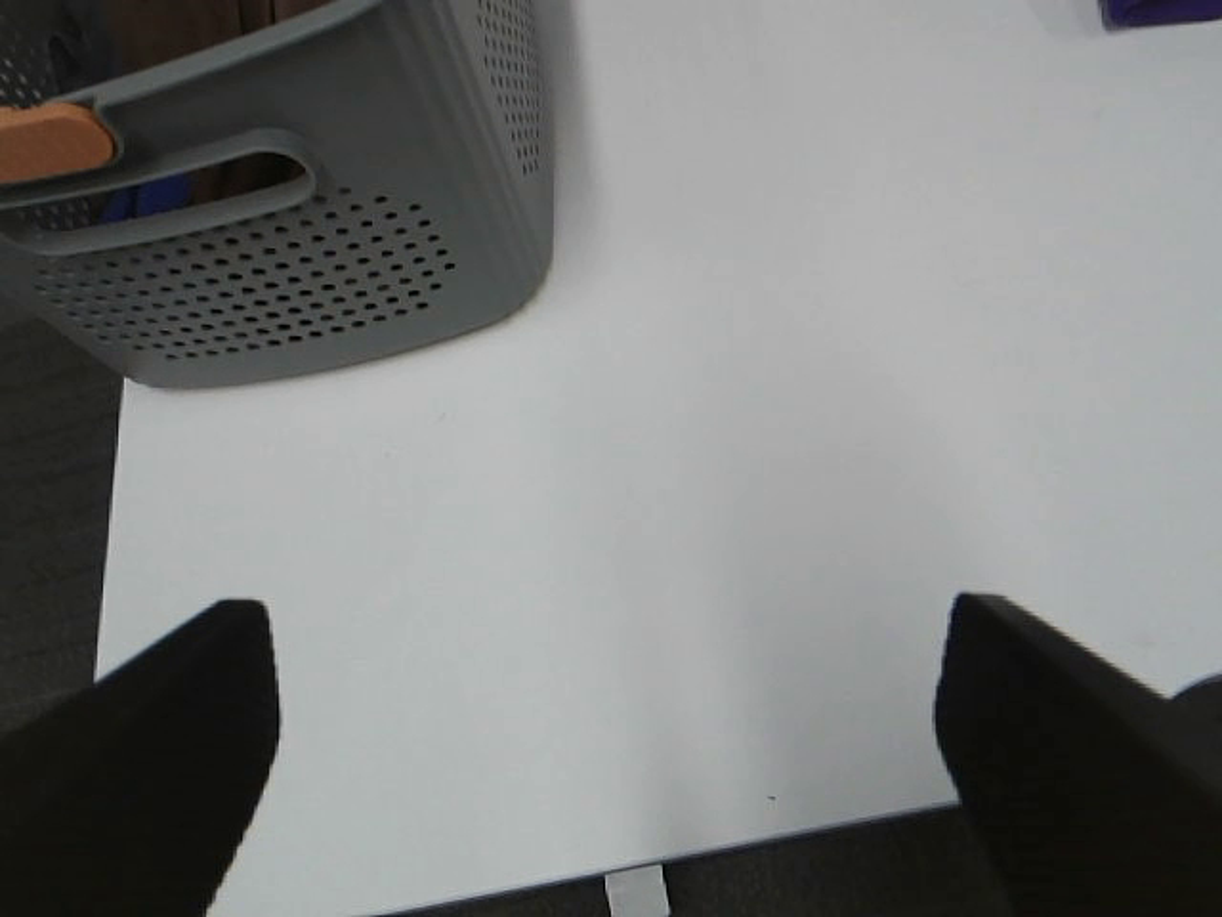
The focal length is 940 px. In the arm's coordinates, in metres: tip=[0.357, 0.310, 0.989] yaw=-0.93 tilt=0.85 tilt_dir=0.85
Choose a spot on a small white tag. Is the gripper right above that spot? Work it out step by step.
Small white tag: at (634, 889)
Going straight down, the gripper lands at: (752, 812)
Error right in the picture ≈ -0.045 m
Error up in the picture ≈ -0.025 m
Picture right, in the arm's axes = (cos(yaw), sin(yaw)) = (cos(-0.93), sin(-0.93)) = (0.598, -0.802)
Picture up, in the arm's axes = (-sin(yaw), cos(yaw)) = (0.802, 0.598)
Move = error right × picture right + error up × picture up = -0.045 × (0.598, -0.802) + (-0.025) × (0.802, 0.598) = (-0.047, 0.021) m
Target = tip + move = (0.357, 0.310) + (-0.047, 0.021) = (0.310, 0.331) m
Length of the move = √((-0.047)² + 0.021²) = 0.051 m
Lined up (within 0.02 m)? 0.051 ≥ 0.02, so no
